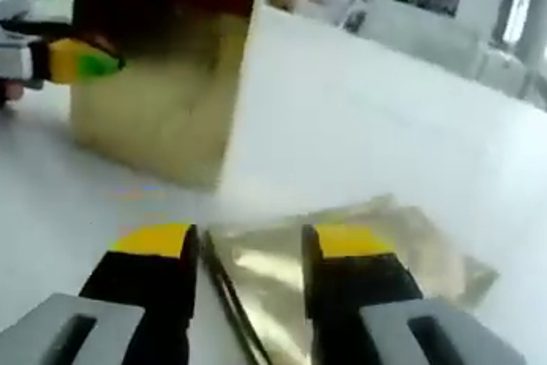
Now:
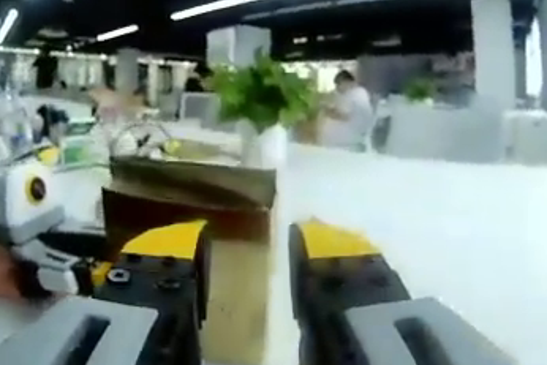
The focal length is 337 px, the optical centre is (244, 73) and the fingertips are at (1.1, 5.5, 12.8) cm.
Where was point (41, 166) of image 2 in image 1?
out of view
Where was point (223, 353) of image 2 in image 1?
[177, 168]
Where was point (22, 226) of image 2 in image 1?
out of view
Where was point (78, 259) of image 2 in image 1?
[37, 38]
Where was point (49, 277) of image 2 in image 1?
[5, 58]
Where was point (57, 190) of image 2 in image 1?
out of view
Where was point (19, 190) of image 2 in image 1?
out of view
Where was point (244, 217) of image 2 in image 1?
out of view
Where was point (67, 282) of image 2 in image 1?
[22, 62]
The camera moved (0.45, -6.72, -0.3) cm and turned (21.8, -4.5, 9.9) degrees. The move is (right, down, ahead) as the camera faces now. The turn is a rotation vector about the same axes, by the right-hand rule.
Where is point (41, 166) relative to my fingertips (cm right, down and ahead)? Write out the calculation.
Same point in image 1: out of view, so can't triangulate
Estimated depth ≈ 26.4 cm
Right of the camera ≈ -18.9 cm
Down from the camera ≈ 8.7 cm
From the fingertips = (right, down, depth) − fingertips = (-18.9, 8.7, 26.4) − (1.1, 5.5, 12.8) = (-20.0, 3.2, 13.6) cm
Between the fingers? no
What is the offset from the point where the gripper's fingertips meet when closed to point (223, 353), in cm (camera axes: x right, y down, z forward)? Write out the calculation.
Same point in image 1: (177, 168)
Lens distortion: too large to triangulate
Estimated depth ≈ 19.8 cm
Right of the camera ≈ -1.7 cm
Down from the camera ≈ 22.3 cm
From the fingertips = (right, down, depth) − fingertips = (-1.7, 22.3, 19.8) − (1.1, 5.5, 12.8) = (-2.8, 16.8, 7.0) cm
Between the fingers? no
